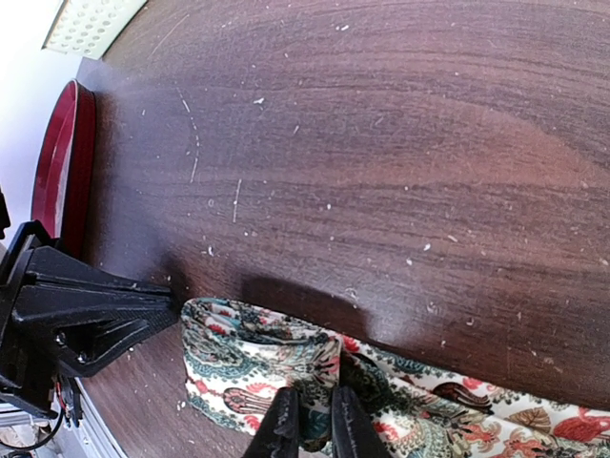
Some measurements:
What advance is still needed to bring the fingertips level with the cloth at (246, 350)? approximately 7 millimeters
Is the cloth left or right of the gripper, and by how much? 21 millimeters to the left
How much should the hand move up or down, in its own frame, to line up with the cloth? 16 millimeters up
